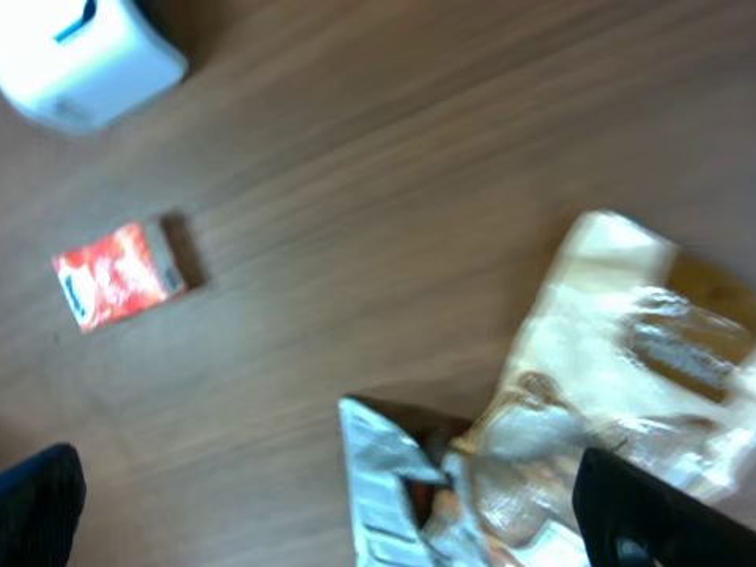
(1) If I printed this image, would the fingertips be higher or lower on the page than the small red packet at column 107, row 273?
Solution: Lower
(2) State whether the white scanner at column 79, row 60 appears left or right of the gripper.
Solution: Left
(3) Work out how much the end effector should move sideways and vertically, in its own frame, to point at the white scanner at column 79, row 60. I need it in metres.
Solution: Left 0.131 m; up 0.067 m
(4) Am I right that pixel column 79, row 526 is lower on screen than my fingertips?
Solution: Yes
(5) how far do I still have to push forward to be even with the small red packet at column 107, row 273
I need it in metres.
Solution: 0.216 m
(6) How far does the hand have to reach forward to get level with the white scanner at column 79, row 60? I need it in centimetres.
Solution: 21.4 cm
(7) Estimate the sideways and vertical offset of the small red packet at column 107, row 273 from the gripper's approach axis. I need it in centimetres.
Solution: Left 13.8 cm; down 5.5 cm
